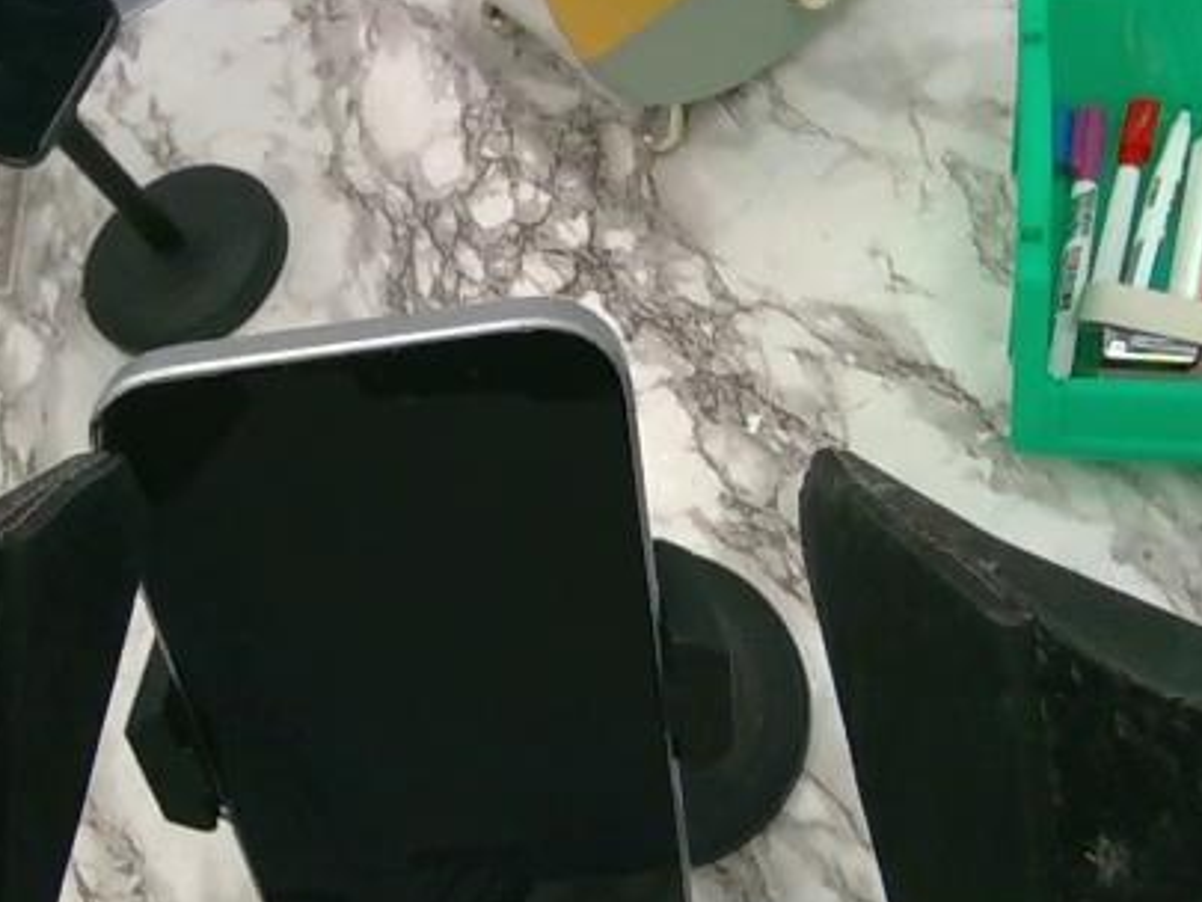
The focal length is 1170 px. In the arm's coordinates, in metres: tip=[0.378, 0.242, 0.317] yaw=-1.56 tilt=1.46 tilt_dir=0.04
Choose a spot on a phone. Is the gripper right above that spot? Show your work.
Phone: at (405, 606)
Spot straight below the gripper: (465, 478)
Offset right in the picture ≈ -0.012 m
Offset up in the picture ≈ -0.011 m
Picture right, in the arm's axes = (cos(yaw), sin(yaw)) = (cos(-1.56), sin(-1.56)) = (0.011, -1.000)
Picture up, in the arm's axes = (-sin(yaw), cos(yaw)) = (1.000, 0.011)
Move = offset right * picture right + offset up * picture up = -0.012 * (0.011, -1.000) + (-0.011) * (1.000, 0.011) = (-0.011, 0.012) m
Target = tip + move = (0.378, 0.242) + (-0.011, 0.012) = (0.367, 0.254) m
Distance to move = sqrt((-0.011)^2 + 0.012^2) = 0.016 m
Lined up (within 0.02 m)? 0.016 < 0.02, so yes
